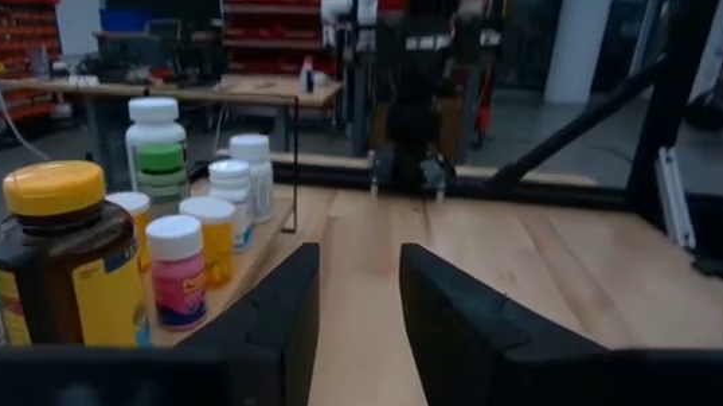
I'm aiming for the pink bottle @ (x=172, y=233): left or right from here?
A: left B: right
A: left
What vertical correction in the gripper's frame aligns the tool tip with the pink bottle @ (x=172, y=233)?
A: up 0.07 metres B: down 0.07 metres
B: down 0.07 metres
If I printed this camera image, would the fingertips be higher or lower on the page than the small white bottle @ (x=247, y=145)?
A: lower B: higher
A: lower
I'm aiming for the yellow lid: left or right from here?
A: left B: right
A: left
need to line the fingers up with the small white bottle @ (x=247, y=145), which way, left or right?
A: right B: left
B: left
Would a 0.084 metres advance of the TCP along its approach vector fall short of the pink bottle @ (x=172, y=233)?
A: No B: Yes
B: Yes
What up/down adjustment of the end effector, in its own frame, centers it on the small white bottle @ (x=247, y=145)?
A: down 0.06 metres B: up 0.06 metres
A: down 0.06 metres
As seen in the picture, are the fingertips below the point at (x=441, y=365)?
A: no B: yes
A: no
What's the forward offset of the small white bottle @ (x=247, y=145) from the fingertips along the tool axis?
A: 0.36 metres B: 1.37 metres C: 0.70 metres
A: 0.36 metres
